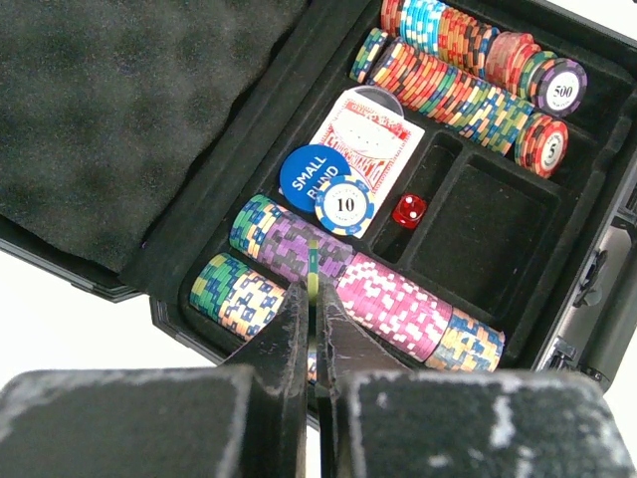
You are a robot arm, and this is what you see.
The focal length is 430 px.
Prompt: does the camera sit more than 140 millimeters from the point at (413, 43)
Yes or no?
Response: yes

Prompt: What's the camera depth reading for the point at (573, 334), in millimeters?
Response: 278

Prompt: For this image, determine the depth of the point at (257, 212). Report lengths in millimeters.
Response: 269

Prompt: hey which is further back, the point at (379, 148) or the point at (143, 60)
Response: point at (379, 148)

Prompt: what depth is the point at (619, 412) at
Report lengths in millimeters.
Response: 277

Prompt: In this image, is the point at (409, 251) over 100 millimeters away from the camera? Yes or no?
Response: yes

